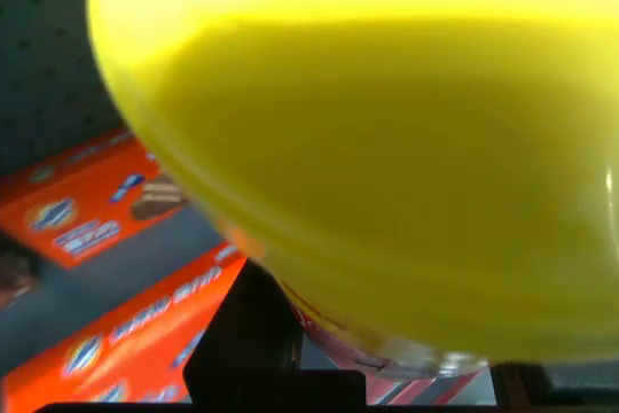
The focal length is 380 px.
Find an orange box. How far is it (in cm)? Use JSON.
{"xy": [77, 202], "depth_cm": 33.3}
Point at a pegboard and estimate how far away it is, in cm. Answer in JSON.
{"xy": [52, 108], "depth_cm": 31.3}
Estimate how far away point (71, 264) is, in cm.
36.6
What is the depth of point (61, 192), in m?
0.318
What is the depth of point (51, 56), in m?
0.292
